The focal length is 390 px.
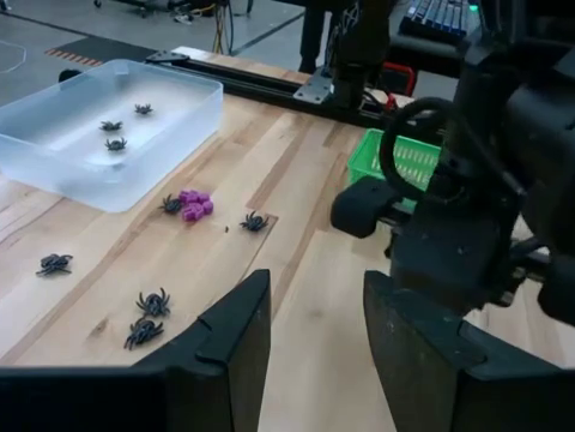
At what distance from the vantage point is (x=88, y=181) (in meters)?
0.394

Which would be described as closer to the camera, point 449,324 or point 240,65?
point 449,324

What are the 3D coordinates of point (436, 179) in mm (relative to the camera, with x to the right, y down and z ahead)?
(89, -22, 232)

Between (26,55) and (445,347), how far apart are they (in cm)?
360.3

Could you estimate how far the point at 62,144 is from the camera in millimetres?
502

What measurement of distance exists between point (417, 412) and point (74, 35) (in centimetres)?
401.6

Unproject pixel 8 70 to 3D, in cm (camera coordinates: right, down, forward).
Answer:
(-191.8, -100.2, 263.0)

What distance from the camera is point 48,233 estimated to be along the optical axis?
382mm

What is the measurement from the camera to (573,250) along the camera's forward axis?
0.463ft

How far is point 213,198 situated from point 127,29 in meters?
3.737

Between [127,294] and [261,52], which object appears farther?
[261,52]

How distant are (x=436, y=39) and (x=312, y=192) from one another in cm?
60.1

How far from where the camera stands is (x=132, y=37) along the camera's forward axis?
3354 millimetres

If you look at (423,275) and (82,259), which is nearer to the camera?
(423,275)

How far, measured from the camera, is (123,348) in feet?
0.978

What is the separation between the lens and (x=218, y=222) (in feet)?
1.388

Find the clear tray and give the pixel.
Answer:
(102, 132)

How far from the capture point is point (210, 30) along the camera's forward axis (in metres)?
3.709
